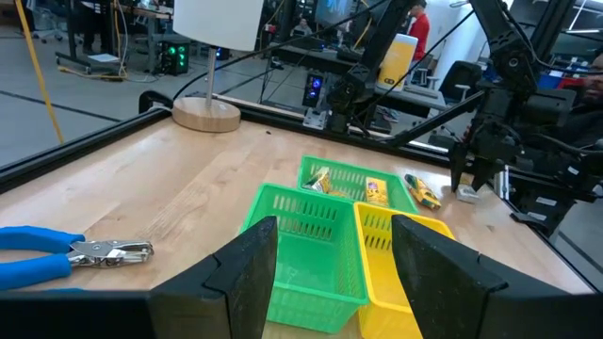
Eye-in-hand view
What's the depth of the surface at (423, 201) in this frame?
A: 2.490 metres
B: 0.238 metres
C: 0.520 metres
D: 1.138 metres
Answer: C: 0.520 metres
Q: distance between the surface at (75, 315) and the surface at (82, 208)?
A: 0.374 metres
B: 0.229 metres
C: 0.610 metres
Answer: A: 0.374 metres
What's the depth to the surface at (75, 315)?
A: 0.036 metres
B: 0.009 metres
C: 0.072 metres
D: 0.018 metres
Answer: A: 0.036 metres
